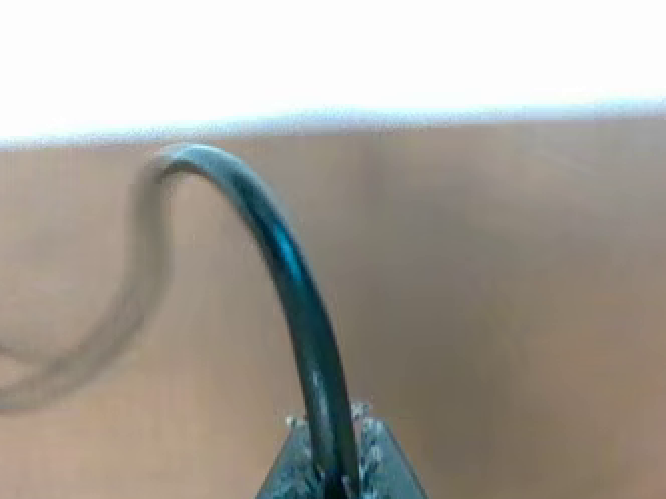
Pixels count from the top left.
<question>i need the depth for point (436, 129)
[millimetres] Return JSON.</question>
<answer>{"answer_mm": 459}</answer>
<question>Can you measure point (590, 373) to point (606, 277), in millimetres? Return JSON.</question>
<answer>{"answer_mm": 67}</answer>
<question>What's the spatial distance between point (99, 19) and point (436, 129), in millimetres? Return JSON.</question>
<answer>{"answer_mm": 239}</answer>
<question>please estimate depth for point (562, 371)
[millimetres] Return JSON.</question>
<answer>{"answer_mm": 366}</answer>
